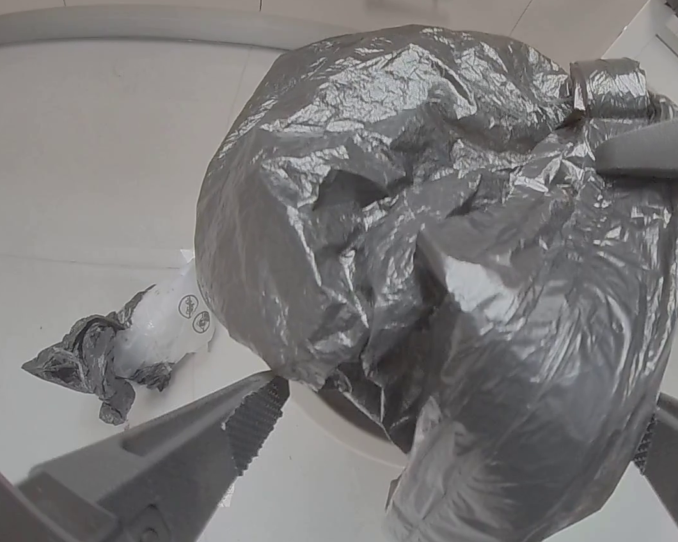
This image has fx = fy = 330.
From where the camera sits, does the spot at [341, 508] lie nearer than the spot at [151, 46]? Yep.
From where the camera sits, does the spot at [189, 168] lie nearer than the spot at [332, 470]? Nope.
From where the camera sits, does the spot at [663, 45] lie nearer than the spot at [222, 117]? Yep.
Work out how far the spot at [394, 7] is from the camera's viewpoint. About 17.5 inches.
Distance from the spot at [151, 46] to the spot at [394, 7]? About 19.1 inches.
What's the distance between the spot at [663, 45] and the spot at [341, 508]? About 22.8 inches.
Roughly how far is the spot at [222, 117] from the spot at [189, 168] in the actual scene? About 4.4 inches.
